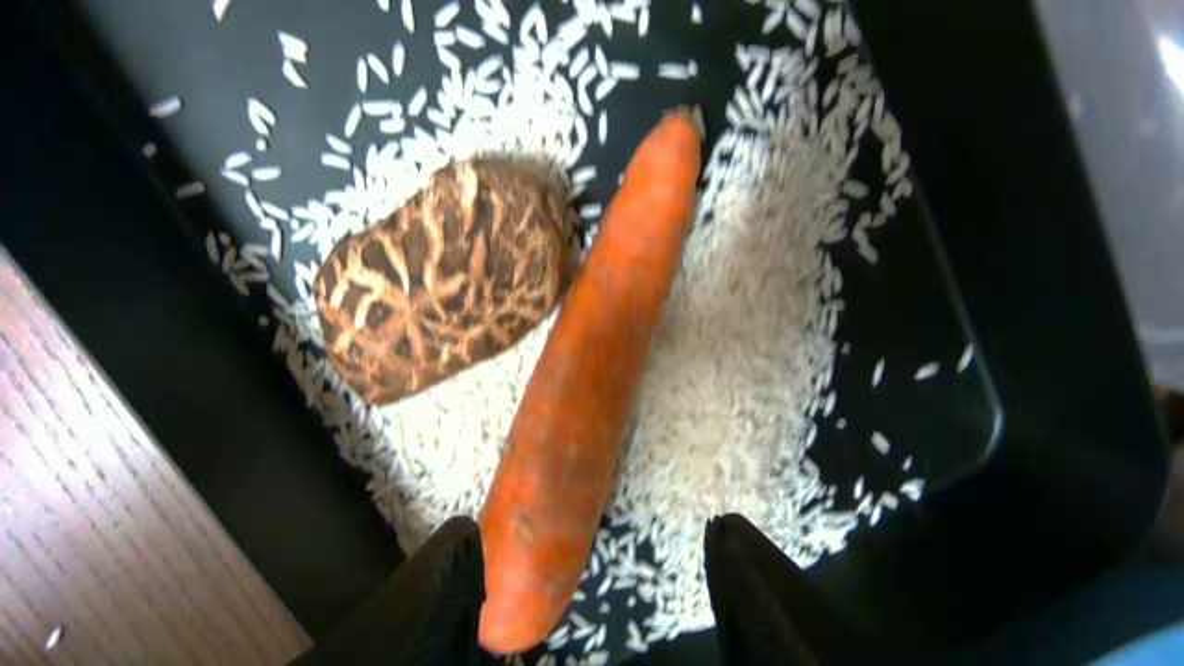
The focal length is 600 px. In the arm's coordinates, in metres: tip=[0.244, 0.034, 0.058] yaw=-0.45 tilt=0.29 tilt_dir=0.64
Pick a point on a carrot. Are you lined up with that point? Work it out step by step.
Carrot: at (557, 468)
Spot straight below the gripper: (566, 446)
Error right in the picture ≈ -0.002 m
Error up in the picture ≈ -0.005 m
Picture right, in the arm's axes = (cos(yaw), sin(yaw)) = (cos(-0.45), sin(-0.45)) = (0.900, -0.435)
Picture up, in the arm's axes = (-sin(yaw), cos(yaw)) = (0.435, 0.900)
Move = error right * picture right + error up * picture up = -0.002 * (0.900, -0.435) + (-0.005) * (0.435, 0.900) = (-0.004, -0.004) m
Target = tip + move = (0.244, 0.034) + (-0.004, -0.004) = (0.240, 0.030) m
Distance to move = sqrt((-0.004)^2 + (-0.004)^2) = 0.006 m
Lined up (within 0.02 m)? 0.006 < 0.02, so yes
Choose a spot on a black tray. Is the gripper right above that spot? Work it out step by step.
Black tray: at (1038, 444)
Spot straight below the gripper: (566, 446)
Error right in the picture ≈ 0.134 m
Error up in the picture ≈ -0.011 m
Picture right, in the arm's axes = (cos(yaw), sin(yaw)) = (cos(-0.45), sin(-0.45)) = (0.900, -0.435)
Picture up, in the arm's axes = (-sin(yaw), cos(yaw)) = (0.435, 0.900)
Move = error right * picture right + error up * picture up = 0.134 * (0.900, -0.435) + (-0.011) * (0.435, 0.900) = (0.116, -0.068) m
Target = tip + move = (0.244, 0.034) + (0.116, -0.068) = (0.360, -0.034) m
Distance to move = sqrt(0.116^2 + (-0.068)^2) = 0.134 m
Lined up (within 0.02 m)? 0.134 >= 0.02, so no
